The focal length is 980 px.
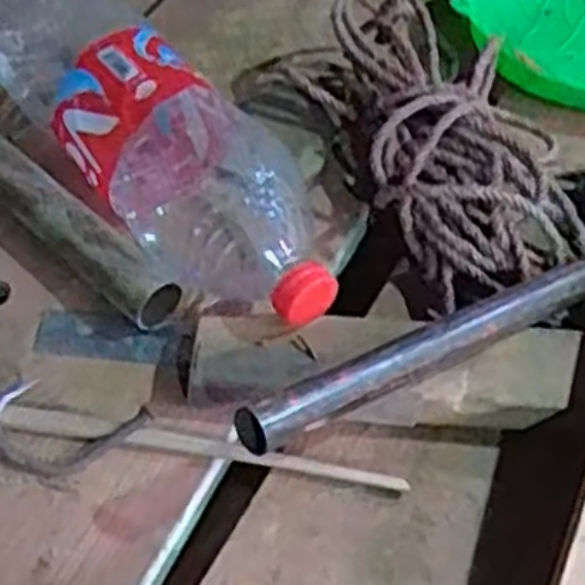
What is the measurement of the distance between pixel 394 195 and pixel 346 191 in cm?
6.8

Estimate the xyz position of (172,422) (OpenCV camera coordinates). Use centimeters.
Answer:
(-5.7, 6.1, 46.3)

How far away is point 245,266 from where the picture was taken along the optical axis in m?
0.516

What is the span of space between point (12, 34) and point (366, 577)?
0.416 m

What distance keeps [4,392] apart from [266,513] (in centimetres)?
13.7

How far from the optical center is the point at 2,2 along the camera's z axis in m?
0.612

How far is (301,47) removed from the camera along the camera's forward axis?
687mm

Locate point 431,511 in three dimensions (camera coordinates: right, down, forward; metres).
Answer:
(0.062, 0.098, 0.453)

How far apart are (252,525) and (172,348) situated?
0.106m

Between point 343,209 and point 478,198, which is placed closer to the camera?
point 478,198

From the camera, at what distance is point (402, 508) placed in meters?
0.452

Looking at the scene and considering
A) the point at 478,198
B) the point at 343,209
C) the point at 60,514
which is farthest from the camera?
the point at 343,209

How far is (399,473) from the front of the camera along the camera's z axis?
46.5 cm

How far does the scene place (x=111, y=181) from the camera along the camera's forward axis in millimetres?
547

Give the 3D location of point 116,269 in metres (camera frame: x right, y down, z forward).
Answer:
(-0.090, -0.012, 0.494)

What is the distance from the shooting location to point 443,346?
447 mm

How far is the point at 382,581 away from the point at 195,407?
0.115 m

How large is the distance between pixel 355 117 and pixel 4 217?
22.3cm

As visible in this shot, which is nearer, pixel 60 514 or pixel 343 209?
pixel 60 514

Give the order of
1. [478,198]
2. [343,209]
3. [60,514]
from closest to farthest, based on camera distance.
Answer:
[60,514] < [478,198] < [343,209]

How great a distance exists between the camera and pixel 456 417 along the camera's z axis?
1.533 feet

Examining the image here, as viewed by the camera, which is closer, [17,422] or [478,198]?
[17,422]

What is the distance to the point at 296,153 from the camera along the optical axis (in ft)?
1.915
